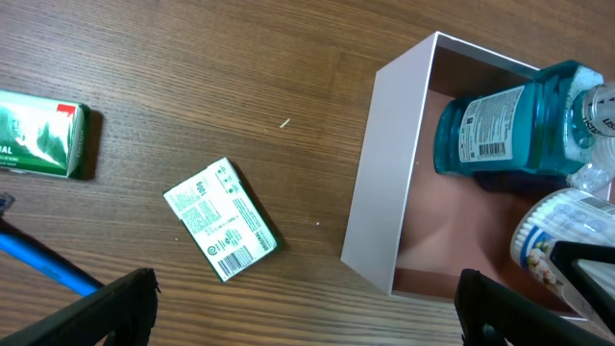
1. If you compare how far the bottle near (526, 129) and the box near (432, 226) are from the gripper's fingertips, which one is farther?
box
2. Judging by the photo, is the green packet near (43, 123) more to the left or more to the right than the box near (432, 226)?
left
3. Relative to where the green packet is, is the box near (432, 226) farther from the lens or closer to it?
farther
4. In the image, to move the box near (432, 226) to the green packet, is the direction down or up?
up
